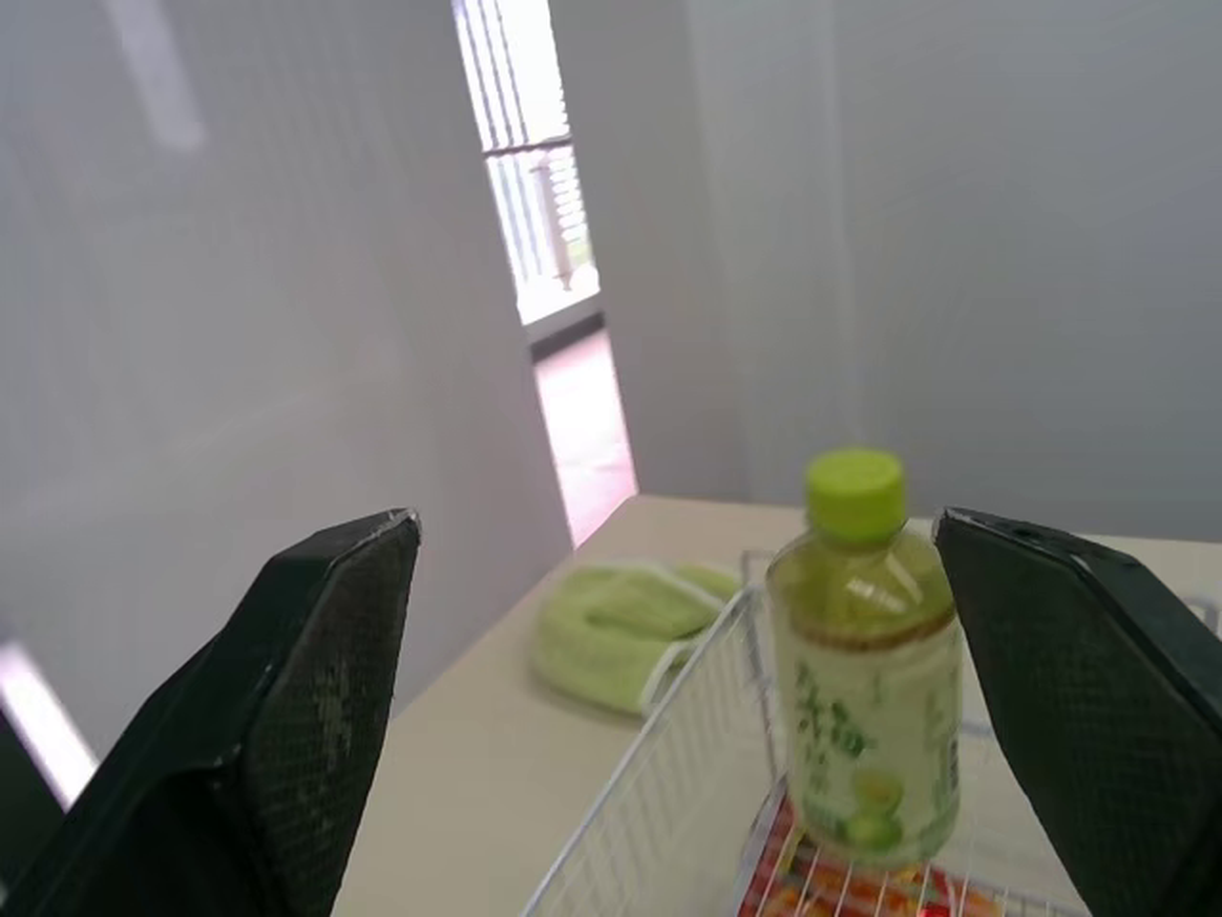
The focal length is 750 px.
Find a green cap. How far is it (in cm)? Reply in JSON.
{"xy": [854, 486], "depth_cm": 20.5}
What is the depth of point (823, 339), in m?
0.880
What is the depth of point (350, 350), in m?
0.786
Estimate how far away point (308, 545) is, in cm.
8.0
